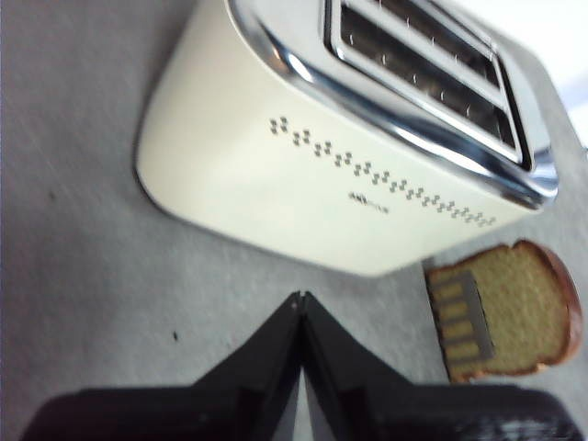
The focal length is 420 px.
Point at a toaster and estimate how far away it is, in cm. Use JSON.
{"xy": [358, 137], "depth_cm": 20.4}
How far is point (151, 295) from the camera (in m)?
0.282
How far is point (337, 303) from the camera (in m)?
0.368
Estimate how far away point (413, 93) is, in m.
0.212
